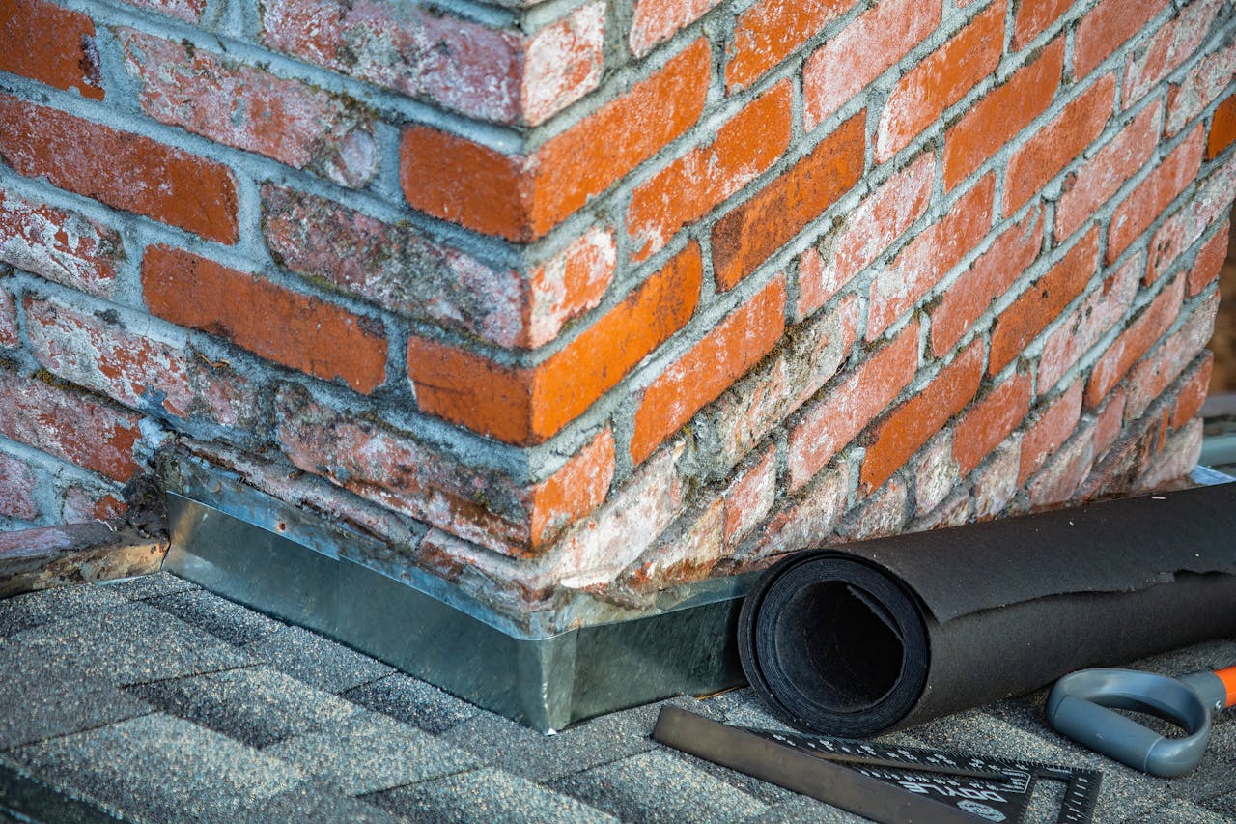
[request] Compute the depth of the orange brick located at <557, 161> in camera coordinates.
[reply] About 43.3 inches from the camera.
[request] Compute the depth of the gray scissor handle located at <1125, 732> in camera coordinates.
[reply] About 52.0 inches from the camera.
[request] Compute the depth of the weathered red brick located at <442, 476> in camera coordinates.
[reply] About 46.8 inches from the camera.
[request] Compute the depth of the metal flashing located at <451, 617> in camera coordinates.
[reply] About 47.9 inches from the camera.
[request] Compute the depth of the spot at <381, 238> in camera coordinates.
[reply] About 45.2 inches from the camera.
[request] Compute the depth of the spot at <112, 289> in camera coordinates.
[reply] About 50.0 inches from the camera.
